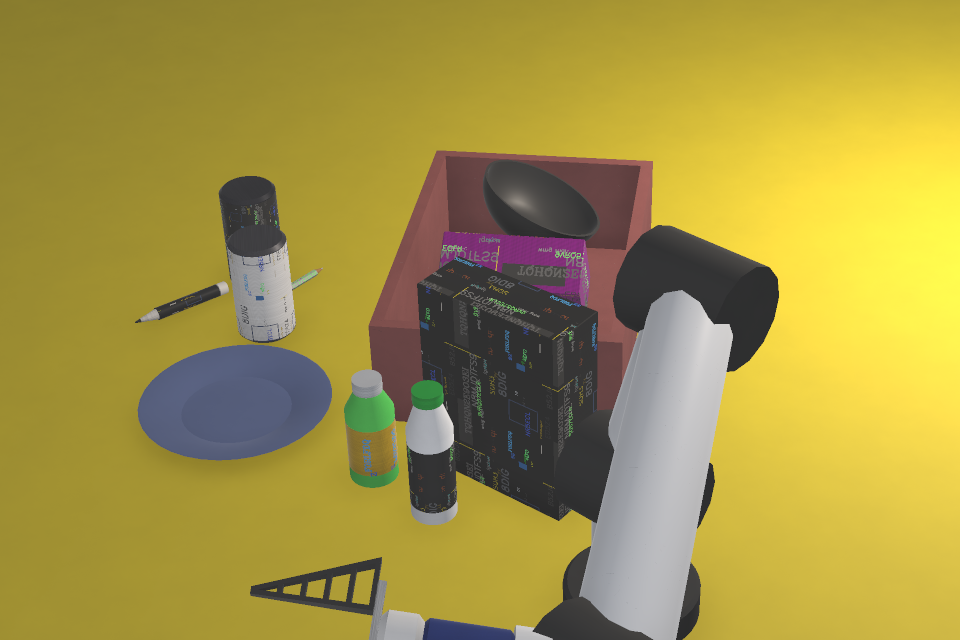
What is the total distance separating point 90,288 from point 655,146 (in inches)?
30.42

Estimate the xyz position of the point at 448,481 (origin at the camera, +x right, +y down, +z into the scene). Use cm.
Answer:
(-3.0, 15.5, 162.9)

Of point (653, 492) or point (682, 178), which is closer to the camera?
point (653, 492)

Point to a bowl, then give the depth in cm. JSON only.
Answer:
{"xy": [536, 202], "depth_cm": 197.8}

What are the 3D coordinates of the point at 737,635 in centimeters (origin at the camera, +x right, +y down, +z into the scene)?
(23.0, 28.2, 151.3)

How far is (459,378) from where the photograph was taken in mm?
1645

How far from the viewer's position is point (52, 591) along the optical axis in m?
1.589

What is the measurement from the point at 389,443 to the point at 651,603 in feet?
1.847

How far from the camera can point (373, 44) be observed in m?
2.583

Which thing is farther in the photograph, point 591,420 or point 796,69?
point 796,69

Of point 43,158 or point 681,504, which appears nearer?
point 681,504

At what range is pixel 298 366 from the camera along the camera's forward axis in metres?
1.858

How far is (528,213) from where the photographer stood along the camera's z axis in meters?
1.970

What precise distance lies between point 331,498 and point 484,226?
1.659 ft

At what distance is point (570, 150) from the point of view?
7.480ft

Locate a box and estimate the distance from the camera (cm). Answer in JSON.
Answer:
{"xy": [508, 375], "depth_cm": 159.6}

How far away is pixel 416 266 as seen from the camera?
1.892 meters

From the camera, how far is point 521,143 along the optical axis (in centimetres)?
230.1

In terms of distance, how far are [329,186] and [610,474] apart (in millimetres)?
1038
